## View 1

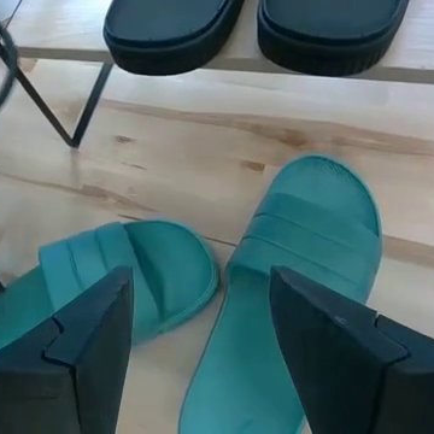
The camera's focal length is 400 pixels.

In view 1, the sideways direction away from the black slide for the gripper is left.
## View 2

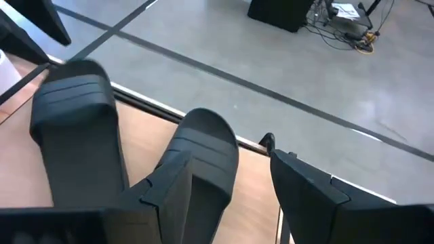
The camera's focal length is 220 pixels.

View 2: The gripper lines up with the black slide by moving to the left.
